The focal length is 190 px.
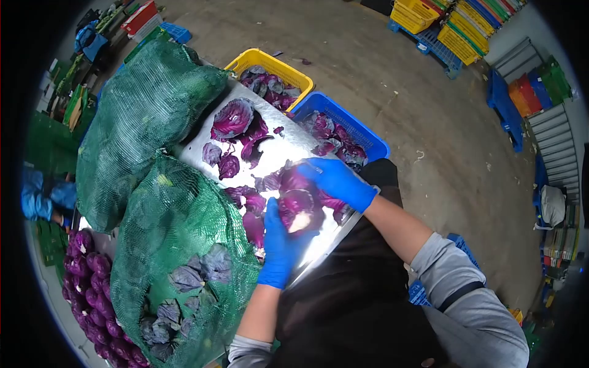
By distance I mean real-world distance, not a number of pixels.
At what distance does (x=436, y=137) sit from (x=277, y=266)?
6.280 ft

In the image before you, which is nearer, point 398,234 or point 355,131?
point 398,234

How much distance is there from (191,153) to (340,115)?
915 mm

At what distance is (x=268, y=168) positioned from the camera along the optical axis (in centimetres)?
49.1

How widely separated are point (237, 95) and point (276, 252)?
1.549ft

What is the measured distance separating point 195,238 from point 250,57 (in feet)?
4.193

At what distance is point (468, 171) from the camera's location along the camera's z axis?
1546mm

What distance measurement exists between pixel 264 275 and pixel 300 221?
5.10 inches

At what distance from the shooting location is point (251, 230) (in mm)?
446

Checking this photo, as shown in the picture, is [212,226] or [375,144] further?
[375,144]

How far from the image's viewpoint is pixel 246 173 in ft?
1.604

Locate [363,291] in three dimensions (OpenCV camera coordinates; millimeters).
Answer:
(106, 212, 326)

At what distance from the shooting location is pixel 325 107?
114.6 centimetres

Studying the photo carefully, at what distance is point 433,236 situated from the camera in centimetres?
26.7

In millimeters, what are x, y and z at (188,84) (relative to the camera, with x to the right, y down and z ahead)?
(-331, -277, 381)

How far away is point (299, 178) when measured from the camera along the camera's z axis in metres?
0.402

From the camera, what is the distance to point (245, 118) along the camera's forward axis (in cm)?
49.0

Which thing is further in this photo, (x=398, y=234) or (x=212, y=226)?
(x=212, y=226)

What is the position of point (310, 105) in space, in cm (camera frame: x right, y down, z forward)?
(0.2, -53.8, 118.0)

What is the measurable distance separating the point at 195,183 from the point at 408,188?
1.509 metres

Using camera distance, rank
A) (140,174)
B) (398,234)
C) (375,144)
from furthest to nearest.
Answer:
(375,144) > (140,174) > (398,234)

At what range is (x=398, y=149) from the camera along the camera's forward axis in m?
1.457

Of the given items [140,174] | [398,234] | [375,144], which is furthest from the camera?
[375,144]
